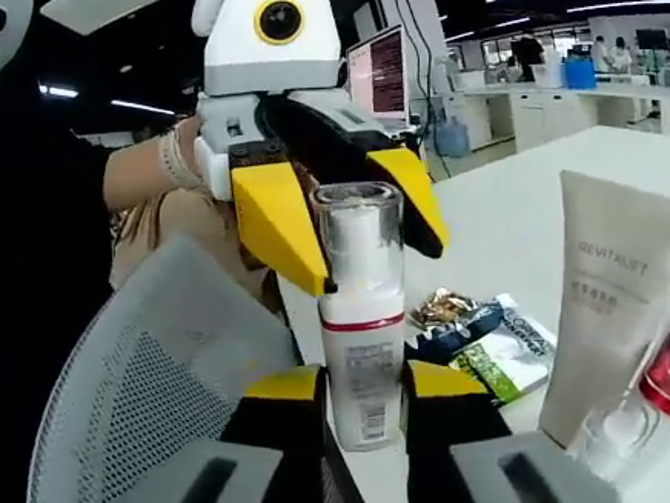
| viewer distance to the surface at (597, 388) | 3.8 inches |
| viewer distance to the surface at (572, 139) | 28.7 inches |
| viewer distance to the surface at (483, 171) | 26.8 inches |
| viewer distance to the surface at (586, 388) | 4.1 inches |
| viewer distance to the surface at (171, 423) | 7.4 inches |
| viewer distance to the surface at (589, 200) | 3.6 inches |
